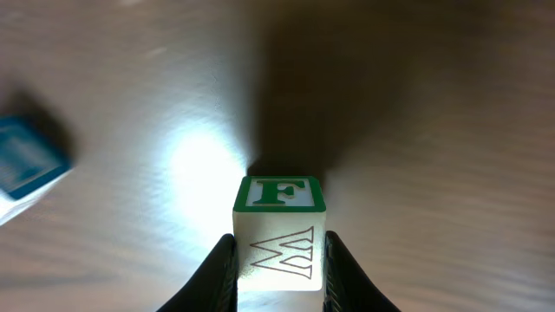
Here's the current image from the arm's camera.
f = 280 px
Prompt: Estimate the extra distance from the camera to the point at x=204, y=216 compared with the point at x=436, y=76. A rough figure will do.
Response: 2 centimetres

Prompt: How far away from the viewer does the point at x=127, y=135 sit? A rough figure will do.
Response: 11 centimetres

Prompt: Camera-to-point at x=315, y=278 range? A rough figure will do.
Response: 10 centimetres

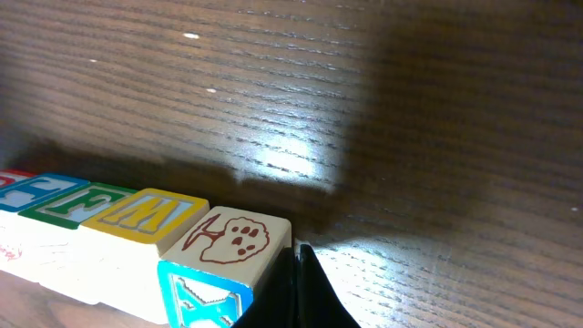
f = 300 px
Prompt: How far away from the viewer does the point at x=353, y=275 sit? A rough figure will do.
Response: 10 centimetres

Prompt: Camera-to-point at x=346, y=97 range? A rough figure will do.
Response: 8 centimetres

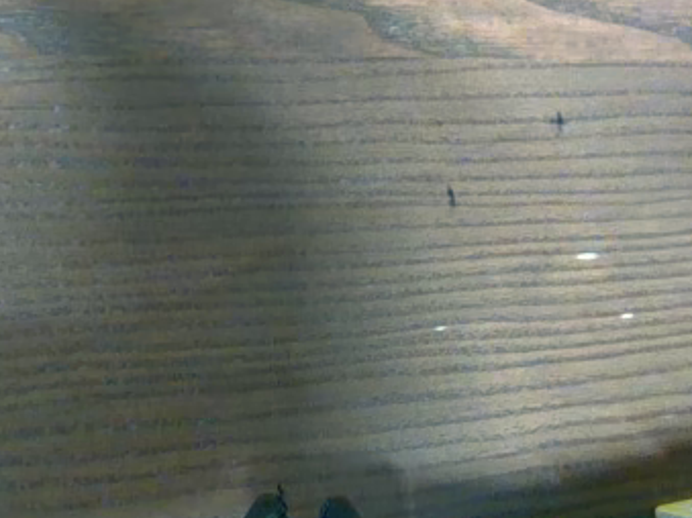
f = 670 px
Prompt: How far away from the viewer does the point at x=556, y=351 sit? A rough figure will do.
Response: 16 centimetres

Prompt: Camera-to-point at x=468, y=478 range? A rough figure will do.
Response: 15 centimetres

